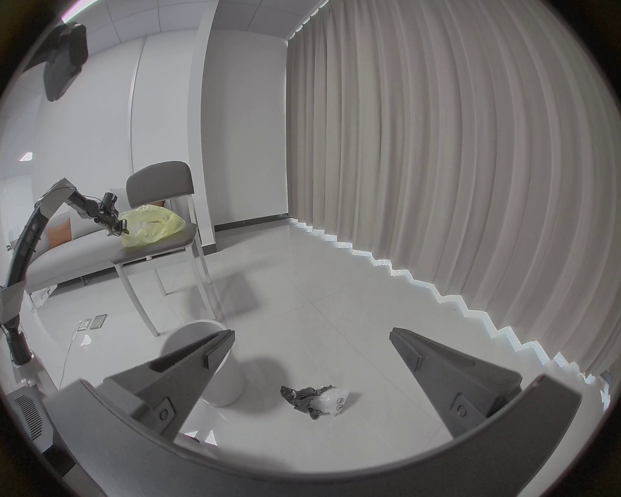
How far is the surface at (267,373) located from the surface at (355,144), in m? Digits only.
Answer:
1.596
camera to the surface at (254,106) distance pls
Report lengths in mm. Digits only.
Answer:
1732
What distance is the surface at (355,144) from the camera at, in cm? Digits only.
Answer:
123.1
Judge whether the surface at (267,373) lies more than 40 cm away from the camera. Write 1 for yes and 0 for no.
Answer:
1
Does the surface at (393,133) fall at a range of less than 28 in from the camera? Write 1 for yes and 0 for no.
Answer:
0
